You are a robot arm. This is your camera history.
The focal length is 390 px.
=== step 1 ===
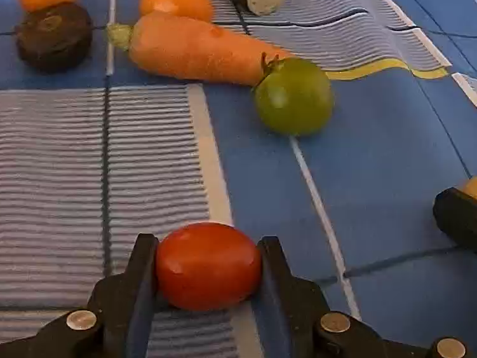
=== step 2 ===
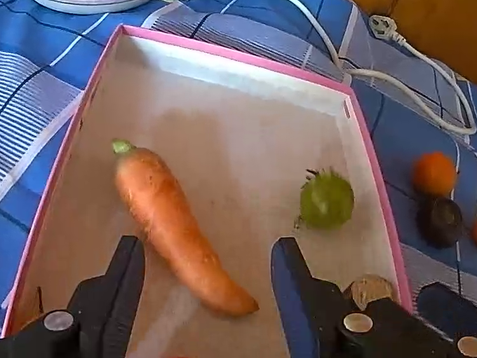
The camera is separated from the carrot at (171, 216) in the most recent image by 0.178 m.
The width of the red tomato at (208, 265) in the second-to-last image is 0.030 m.
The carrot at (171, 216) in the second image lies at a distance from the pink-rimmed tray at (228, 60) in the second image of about 0.140 m.
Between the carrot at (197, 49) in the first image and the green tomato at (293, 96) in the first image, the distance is 0.049 m.
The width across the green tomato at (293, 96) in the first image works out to 0.032 m.
